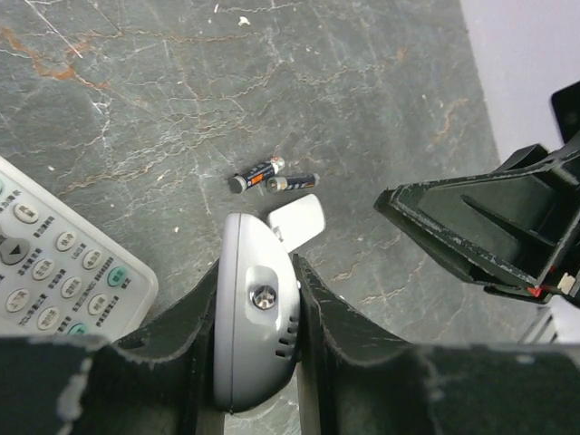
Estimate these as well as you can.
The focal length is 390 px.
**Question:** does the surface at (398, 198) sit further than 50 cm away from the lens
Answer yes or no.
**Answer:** no

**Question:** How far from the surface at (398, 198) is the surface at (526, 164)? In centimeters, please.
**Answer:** 10.9 cm

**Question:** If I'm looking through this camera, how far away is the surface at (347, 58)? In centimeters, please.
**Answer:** 34.9 cm

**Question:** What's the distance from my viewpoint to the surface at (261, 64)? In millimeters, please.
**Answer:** 265 mm

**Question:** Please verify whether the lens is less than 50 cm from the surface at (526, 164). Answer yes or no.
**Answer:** yes

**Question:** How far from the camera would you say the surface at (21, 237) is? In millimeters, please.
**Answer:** 128 mm

